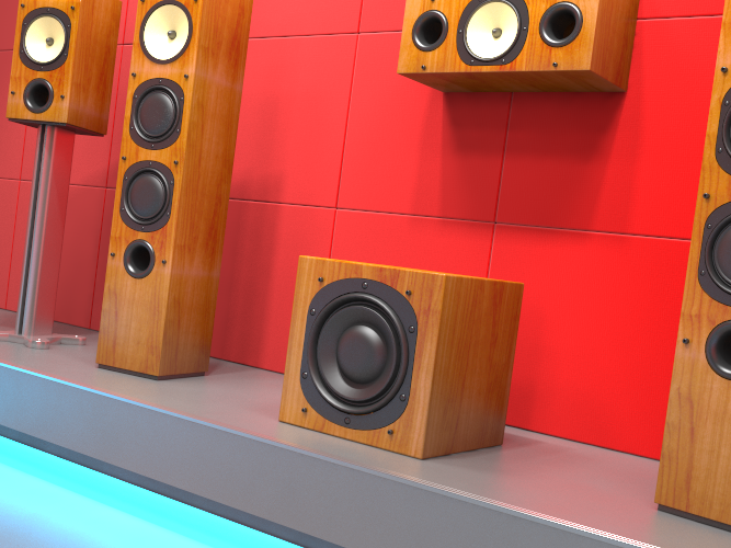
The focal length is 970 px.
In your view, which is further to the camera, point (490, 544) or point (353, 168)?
point (353, 168)

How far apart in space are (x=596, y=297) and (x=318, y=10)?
1.19 meters

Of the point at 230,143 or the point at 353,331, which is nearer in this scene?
the point at 353,331

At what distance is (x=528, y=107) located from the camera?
2.47 m

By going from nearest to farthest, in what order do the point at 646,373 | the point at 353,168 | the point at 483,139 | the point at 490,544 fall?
the point at 490,544 → the point at 646,373 → the point at 483,139 → the point at 353,168

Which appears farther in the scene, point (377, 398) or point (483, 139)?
point (483, 139)

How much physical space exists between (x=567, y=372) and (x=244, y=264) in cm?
107

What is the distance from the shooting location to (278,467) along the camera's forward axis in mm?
1843

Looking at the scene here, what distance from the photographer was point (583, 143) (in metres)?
2.38

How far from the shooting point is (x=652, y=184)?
89.9 inches

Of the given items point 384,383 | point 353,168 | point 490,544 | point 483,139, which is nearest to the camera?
point 490,544

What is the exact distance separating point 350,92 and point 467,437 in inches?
46.0

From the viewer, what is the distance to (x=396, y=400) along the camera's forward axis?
1913 millimetres

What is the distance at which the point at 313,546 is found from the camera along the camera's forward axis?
203 centimetres

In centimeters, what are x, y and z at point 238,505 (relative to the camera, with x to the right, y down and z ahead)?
(-25, 46, 189)

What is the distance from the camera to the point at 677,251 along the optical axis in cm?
225

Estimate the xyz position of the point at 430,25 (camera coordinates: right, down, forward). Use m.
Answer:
(0.16, -0.61, 2.41)

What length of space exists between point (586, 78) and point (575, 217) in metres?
0.34

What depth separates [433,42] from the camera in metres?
2.44

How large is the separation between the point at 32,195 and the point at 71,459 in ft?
2.59

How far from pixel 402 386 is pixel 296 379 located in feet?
0.86

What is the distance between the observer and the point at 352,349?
1973 millimetres

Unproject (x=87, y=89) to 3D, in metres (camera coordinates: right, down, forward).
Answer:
(-0.81, -0.54, 2.77)
